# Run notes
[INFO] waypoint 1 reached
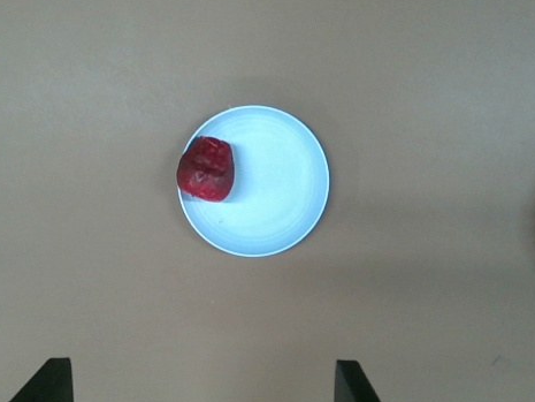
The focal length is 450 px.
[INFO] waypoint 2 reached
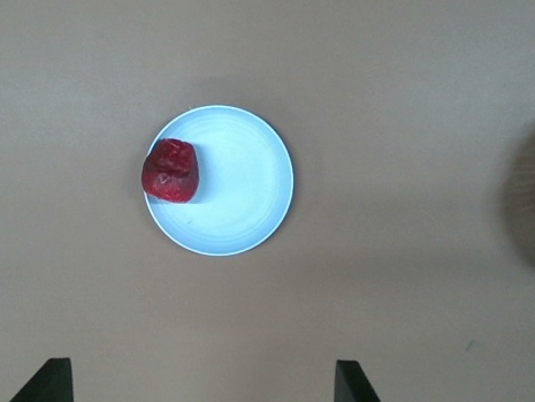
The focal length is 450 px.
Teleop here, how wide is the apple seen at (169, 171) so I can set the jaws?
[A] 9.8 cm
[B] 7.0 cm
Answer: B
